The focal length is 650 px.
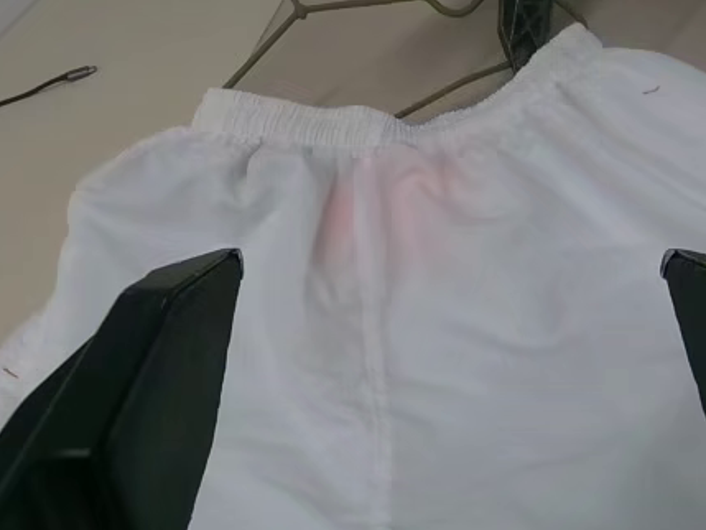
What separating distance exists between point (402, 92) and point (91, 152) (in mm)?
231

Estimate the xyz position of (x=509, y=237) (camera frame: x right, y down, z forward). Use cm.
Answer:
(6.7, -1.2, 27.6)

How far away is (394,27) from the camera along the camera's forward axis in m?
0.445

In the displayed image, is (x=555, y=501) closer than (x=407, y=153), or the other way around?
(x=555, y=501)

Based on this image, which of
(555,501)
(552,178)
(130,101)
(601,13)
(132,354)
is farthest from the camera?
(130,101)

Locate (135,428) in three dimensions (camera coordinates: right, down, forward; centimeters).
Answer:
(-2.2, 1.6, 6.7)

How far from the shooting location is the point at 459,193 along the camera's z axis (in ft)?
0.970

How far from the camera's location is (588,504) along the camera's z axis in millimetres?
206

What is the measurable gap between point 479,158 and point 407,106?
0.093 m

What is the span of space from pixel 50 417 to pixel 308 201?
0.252 metres

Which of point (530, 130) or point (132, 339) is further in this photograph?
point (530, 130)

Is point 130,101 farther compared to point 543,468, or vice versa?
point 130,101

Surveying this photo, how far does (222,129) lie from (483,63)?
0.518 ft

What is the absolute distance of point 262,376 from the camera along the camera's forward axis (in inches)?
10.70

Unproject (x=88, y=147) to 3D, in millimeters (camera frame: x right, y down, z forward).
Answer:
(-191, -85, 478)

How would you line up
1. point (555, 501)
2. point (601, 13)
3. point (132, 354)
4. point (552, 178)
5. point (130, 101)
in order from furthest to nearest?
point (130, 101)
point (601, 13)
point (552, 178)
point (555, 501)
point (132, 354)

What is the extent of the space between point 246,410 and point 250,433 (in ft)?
0.033

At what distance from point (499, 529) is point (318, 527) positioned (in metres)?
0.063

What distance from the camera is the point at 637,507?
201 millimetres

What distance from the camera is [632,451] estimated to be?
212 millimetres

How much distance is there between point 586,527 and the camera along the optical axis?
20.3cm

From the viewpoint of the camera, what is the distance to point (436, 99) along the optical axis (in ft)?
1.231

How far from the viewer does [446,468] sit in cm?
22.9
